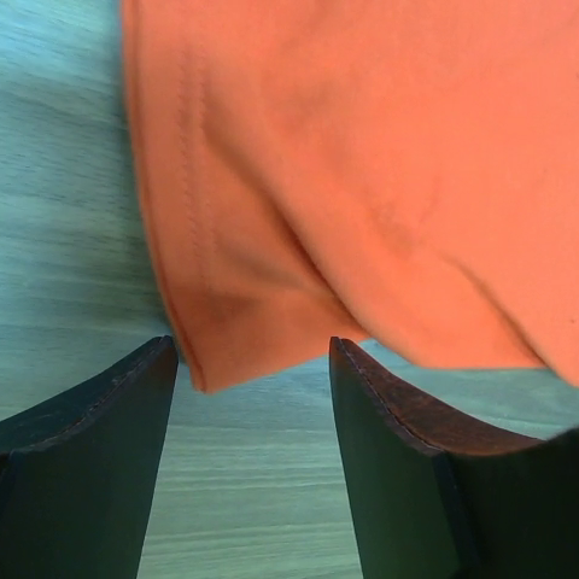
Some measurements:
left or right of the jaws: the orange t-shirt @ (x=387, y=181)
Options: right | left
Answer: right
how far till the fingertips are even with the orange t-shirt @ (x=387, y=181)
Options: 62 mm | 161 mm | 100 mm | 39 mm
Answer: 62 mm
